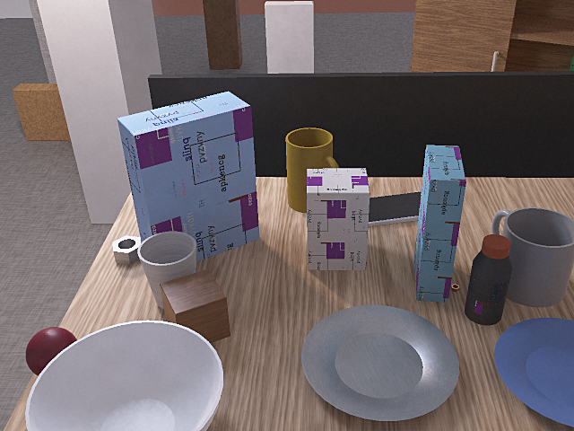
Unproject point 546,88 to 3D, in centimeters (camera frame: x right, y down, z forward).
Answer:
(47.6, -23.3, 110.7)

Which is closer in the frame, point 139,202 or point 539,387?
point 539,387

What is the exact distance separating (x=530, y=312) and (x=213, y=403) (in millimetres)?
402

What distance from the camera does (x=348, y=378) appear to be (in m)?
0.650

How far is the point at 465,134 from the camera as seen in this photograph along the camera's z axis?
1165 mm

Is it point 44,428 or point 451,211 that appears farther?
point 451,211

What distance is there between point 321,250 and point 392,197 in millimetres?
210

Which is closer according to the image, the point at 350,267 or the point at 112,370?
the point at 112,370

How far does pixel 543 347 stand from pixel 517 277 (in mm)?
91

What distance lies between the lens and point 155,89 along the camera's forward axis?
115.0cm

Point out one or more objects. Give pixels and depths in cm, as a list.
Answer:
- nut [126, 250]: 83.3 cm
- box [337, 218]: 76.9 cm
- cube [197, 304]: 67.2 cm

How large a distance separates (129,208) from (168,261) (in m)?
0.222

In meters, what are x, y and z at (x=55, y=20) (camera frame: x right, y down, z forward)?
(-0.749, -0.630, 1.948)

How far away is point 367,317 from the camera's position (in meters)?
0.719

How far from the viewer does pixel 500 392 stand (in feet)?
2.076

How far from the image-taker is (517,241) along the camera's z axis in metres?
0.712

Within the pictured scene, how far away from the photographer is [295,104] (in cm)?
115.1

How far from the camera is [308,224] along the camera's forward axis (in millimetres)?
776
